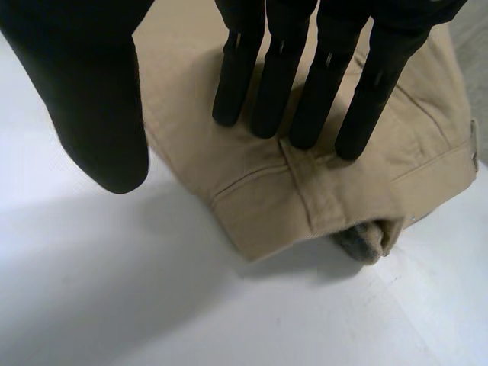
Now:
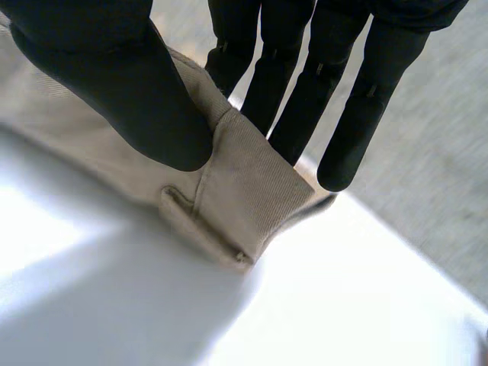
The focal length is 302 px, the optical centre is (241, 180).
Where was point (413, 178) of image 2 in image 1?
out of view
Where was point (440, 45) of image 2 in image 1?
out of view
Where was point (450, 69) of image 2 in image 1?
out of view
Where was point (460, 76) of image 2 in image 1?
out of view
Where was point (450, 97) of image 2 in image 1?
out of view
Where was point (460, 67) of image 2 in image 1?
out of view
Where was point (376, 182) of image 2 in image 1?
out of view
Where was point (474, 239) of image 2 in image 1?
out of view
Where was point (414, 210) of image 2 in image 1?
out of view
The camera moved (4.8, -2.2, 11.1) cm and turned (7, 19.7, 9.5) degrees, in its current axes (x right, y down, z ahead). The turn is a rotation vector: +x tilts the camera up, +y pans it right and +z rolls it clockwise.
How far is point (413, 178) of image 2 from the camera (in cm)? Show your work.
Same point in image 1: out of view, so can't triangulate
Estimated depth: about 54.5 cm
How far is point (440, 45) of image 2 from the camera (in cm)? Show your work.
Same point in image 1: out of view, so can't triangulate
Estimated depth: about 49.1 cm
